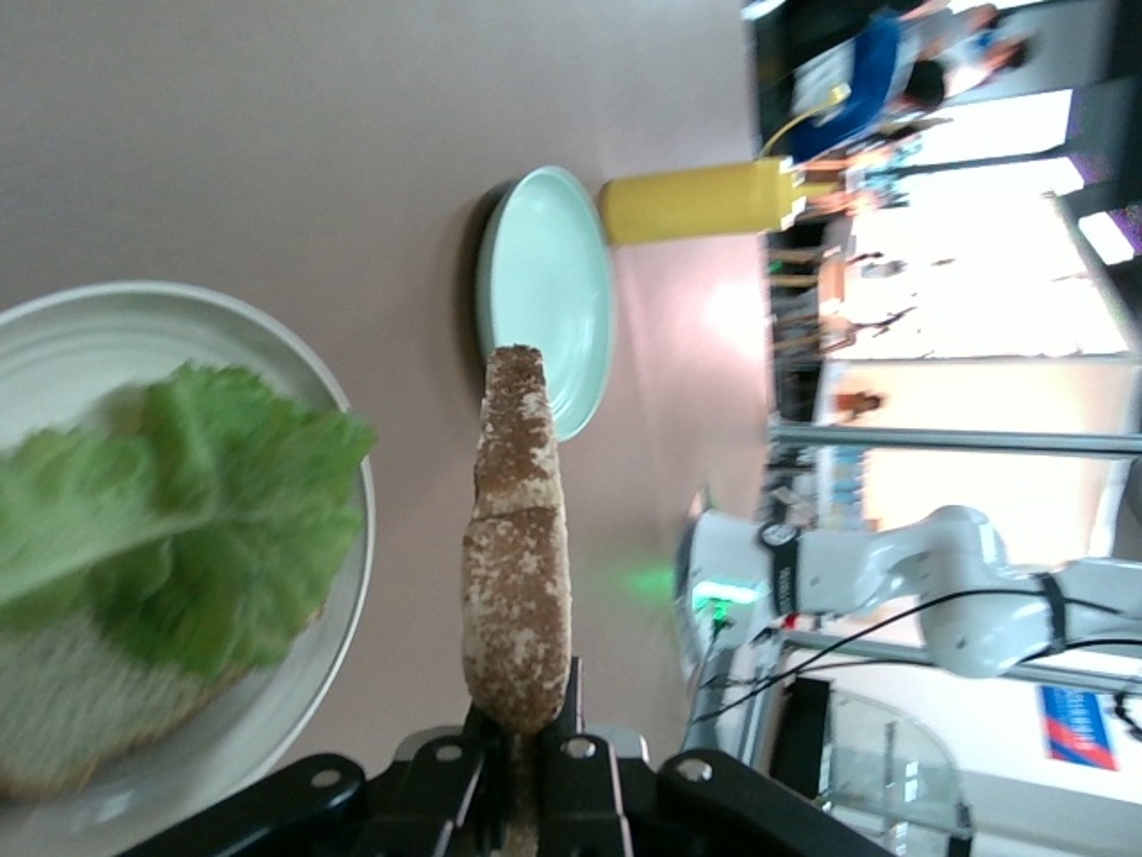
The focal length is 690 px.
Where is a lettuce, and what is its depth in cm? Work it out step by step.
Pixel: (200, 522)
Edges: (142, 658), (211, 368)
Span in the image = √((211 − 142)² + (658 − 368)²) = 298 px
Physical span ≈ 10.7 cm
Depth = focal length × physical span ÷ span in the image = 690 × 10.7 ÷ 298 = 24.8 cm
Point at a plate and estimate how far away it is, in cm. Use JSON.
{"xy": [90, 340], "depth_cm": 23.5}
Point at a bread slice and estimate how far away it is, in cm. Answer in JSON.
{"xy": [81, 704], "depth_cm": 22.7}
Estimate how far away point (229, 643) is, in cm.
27.2
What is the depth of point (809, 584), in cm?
91.8
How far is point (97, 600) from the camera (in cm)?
22.6
